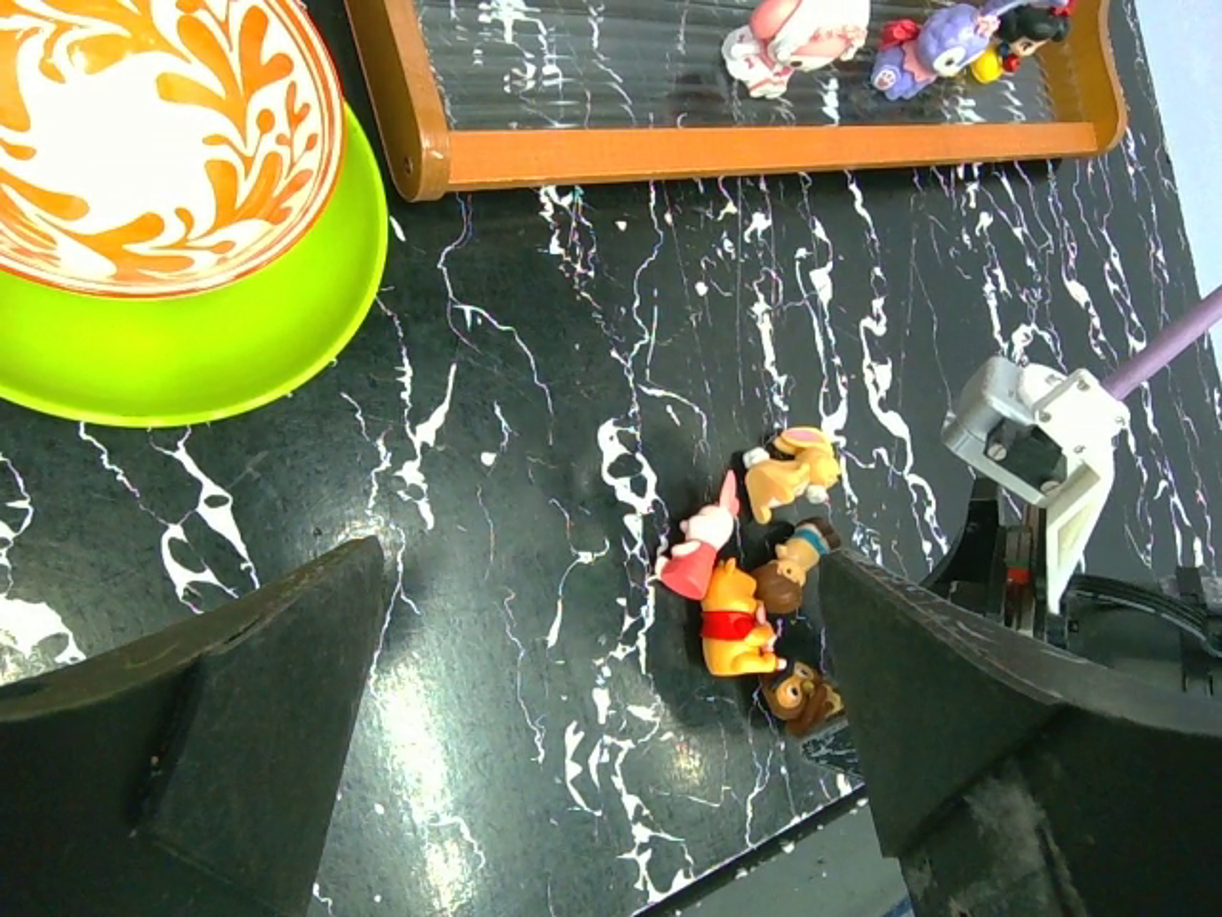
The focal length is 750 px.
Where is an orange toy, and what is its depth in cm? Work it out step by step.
Pixel: (736, 635)
Edges: (717, 567), (748, 673)
Size in pixels = √((748 − 717)² + (673 − 567)²) = 110 px
Real size ≈ 4.6 cm
Distance from the camera = focal length × real size / size in pixels = 750 × 4.6 / 110 = 31.4 cm
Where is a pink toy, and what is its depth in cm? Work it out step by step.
Pixel: (684, 572)
Edges: (682, 522), (726, 541)
Size in pixels = √((726 − 682)² + (541 − 522)²) = 48 px
Real size ≈ 2.1 cm
Distance from the camera = focal length × real size / size in pixels = 750 × 2.1 / 48 = 32.8 cm
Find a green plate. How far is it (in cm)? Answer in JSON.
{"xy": [201, 358], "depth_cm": 24.4}
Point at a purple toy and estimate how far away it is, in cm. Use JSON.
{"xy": [919, 56], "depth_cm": 37.9}
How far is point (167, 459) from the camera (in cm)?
24.2
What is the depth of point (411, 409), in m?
0.282
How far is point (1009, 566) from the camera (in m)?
0.253
